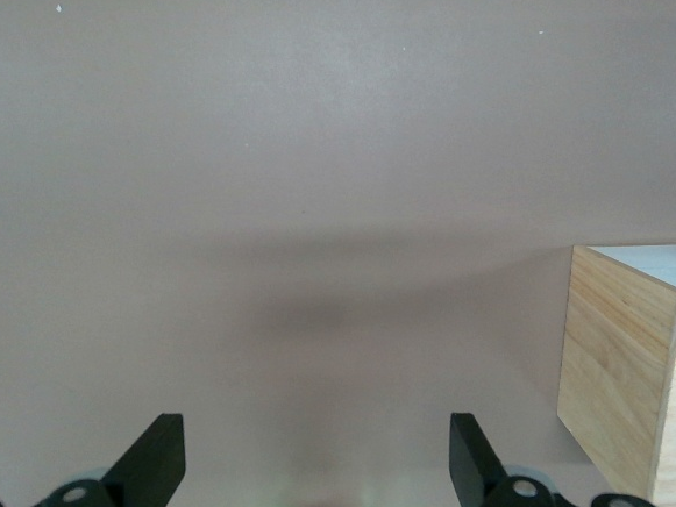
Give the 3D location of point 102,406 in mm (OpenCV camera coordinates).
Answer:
(-344, 224, 663)

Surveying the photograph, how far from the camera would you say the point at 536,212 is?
1.887 feet

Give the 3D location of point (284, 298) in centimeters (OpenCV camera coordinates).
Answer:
(-7.2, 6.0, 61.3)

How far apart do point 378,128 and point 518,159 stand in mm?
180

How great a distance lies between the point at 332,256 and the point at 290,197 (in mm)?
94

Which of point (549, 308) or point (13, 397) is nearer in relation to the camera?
point (549, 308)

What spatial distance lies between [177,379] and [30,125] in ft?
1.252

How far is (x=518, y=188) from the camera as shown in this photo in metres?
0.568

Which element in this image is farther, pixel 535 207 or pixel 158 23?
pixel 535 207

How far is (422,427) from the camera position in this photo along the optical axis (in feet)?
2.167

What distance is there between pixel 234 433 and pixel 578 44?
0.691 m

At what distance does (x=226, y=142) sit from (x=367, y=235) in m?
0.212

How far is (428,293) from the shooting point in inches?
23.90

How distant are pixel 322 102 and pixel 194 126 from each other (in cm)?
16.0

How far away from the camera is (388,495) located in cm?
69.5

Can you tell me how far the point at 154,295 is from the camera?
2.019 ft

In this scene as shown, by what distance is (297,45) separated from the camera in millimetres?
530

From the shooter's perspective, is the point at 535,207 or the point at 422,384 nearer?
the point at 535,207

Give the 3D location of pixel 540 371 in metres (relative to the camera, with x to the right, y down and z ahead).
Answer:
(0.288, 0.168, 0.633)

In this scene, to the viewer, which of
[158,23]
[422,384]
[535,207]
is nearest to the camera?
[158,23]

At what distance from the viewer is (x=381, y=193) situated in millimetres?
574

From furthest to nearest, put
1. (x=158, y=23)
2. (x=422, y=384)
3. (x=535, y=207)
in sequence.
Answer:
(x=422, y=384)
(x=535, y=207)
(x=158, y=23)

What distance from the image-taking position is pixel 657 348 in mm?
428
